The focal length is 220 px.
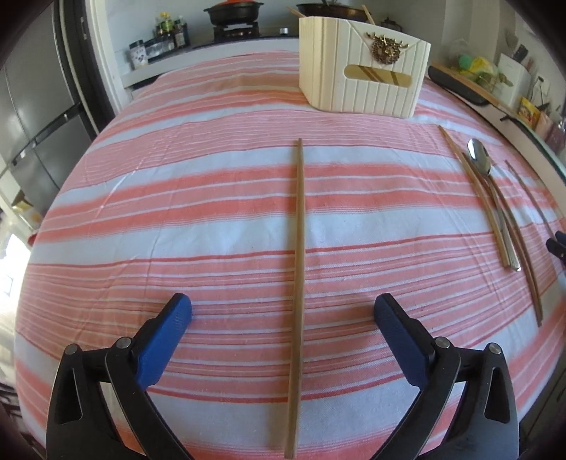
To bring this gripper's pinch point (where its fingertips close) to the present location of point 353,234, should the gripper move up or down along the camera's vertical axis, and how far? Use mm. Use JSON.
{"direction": "up", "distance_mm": 35}

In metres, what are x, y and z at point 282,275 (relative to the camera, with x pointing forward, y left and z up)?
(0.118, -0.001, -0.022)

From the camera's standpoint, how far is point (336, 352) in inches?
3.64

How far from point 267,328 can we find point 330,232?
0.069 m

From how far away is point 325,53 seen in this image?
0.174 m

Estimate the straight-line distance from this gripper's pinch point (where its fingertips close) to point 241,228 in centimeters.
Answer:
4.6

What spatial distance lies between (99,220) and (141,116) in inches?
8.79

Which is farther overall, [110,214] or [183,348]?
[110,214]

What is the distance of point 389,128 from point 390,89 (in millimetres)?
56

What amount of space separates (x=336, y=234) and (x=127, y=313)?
138mm

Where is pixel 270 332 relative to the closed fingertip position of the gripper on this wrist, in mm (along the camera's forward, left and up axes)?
(-31, 5, -14)

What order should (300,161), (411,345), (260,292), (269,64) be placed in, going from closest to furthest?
(411,345) < (260,292) < (300,161) < (269,64)

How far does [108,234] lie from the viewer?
0.136 metres

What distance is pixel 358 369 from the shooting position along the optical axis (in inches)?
3.39

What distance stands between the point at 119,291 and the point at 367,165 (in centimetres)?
21.2

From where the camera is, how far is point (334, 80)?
199 millimetres

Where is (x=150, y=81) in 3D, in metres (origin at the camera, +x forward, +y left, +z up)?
(0.494, 0.433, 0.508)

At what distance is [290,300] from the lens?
0.110 meters

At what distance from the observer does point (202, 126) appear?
217 millimetres

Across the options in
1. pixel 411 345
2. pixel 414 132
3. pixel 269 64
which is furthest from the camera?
pixel 269 64

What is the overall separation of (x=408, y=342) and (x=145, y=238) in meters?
0.163

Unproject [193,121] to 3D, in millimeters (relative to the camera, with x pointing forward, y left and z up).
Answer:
(227, 108, 138)

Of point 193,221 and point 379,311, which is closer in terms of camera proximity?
point 379,311

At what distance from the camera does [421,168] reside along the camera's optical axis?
0.173 metres

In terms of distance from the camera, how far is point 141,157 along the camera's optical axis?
192mm

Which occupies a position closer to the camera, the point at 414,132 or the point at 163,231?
the point at 163,231

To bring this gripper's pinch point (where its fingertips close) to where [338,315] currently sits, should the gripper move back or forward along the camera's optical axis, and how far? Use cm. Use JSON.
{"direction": "back", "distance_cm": 2.7}
